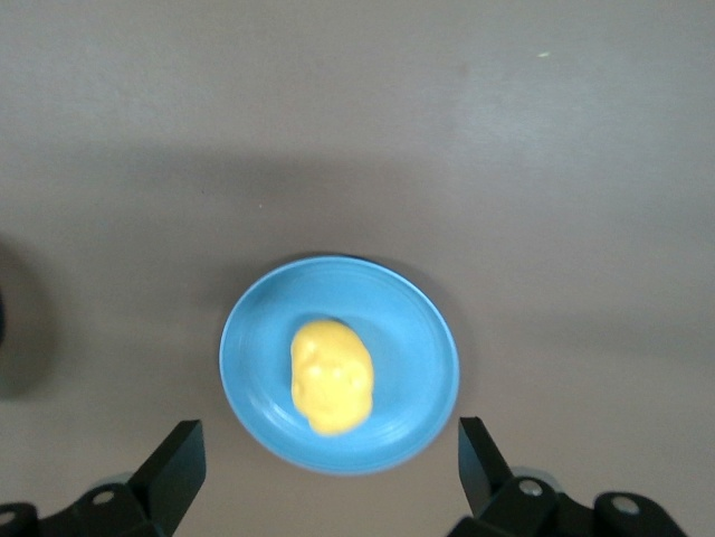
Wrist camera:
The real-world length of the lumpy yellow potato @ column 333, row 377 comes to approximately 9.1 cm.
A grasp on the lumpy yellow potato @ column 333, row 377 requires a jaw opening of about 6.2 cm.
